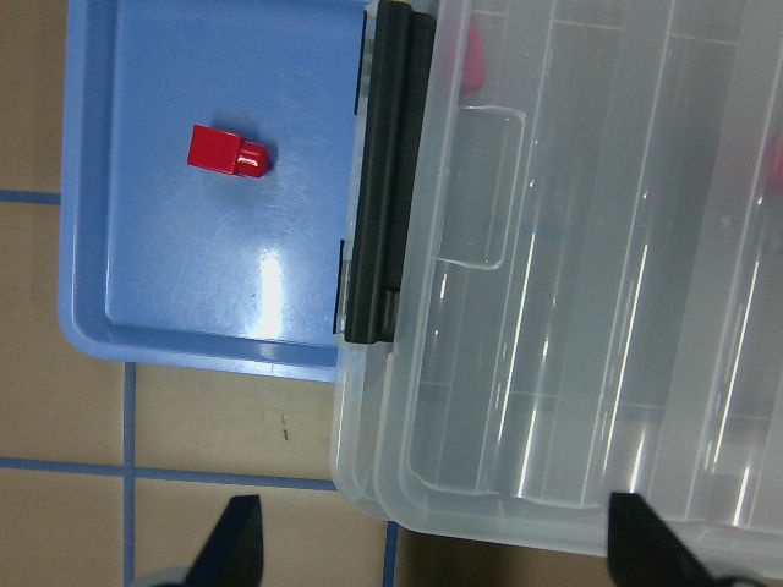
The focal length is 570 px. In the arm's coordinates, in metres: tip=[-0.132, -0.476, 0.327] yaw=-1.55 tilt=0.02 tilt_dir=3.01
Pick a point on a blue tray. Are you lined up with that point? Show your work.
Blue tray: pixel (193, 268)
Going straight down, the gripper lands at: (410, 314)
Gap right in the image ≈ -0.183 m
Gap up in the image ≈ 0.040 m
Image right, in the arm's axes = (cos(yaw), sin(yaw)) = (cos(-1.55), sin(-1.55)) = (0.021, -1.000)
Image up, in the arm's axes = (-sin(yaw), cos(yaw)) = (1.000, 0.021)
Move = gap right × image right + gap up × image up = -0.183 × (0.021, -1.000) + 0.040 × (1.000, 0.021) = (0.036, 0.184) m
Target = tip + move = (-0.132, -0.476) + (0.036, 0.184) = (-0.096, -0.292) m
Distance to move = √(0.036² + 0.184²) = 0.187 m
Lined up (within 0.02 m)? 0.187 ≥ 0.02, so no
